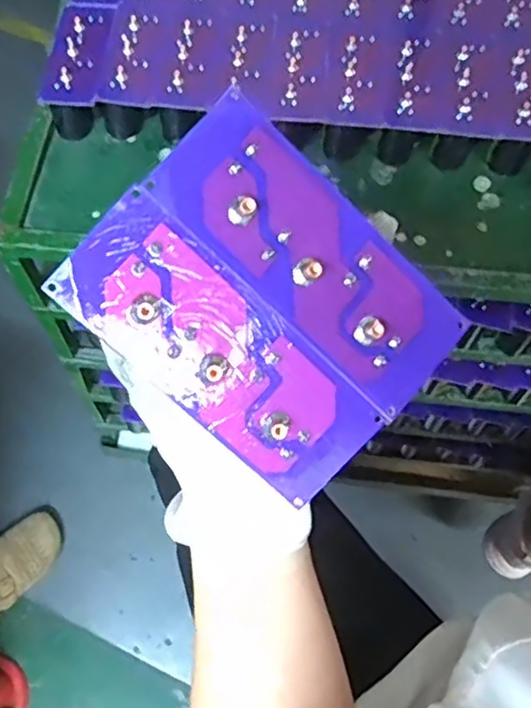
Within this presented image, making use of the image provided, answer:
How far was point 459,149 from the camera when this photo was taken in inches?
24.82

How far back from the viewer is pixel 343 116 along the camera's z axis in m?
0.585

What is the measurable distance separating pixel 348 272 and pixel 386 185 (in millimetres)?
385

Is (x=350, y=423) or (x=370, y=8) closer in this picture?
(x=350, y=423)

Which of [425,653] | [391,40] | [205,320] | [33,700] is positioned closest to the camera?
[205,320]

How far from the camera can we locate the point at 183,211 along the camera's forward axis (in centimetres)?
24.1

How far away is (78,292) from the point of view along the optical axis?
0.238 m

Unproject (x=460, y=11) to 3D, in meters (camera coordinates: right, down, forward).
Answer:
(0.200, -0.353, 0.658)

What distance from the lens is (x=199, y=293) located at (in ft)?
0.808

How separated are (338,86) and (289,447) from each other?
0.451 meters

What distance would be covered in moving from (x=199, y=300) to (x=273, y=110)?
15.78 inches

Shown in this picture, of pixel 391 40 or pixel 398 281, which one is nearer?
pixel 398 281

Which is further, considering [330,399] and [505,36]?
[505,36]

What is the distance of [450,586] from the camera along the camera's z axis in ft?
3.774

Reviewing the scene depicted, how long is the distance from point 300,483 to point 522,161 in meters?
0.512

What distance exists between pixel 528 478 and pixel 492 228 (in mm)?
571

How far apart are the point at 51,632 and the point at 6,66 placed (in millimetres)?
1351

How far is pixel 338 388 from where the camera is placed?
26.1 cm

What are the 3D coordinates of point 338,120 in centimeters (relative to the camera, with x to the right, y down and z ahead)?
(6.6, -21.6, 58.5)

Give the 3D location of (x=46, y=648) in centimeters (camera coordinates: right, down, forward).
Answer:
(-36.3, 48.3, 103.5)

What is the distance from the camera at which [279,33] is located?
63.4 cm

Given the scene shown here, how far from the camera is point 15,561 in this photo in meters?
1.053

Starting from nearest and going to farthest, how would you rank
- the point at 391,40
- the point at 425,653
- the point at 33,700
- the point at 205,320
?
the point at 205,320
the point at 425,653
the point at 391,40
the point at 33,700
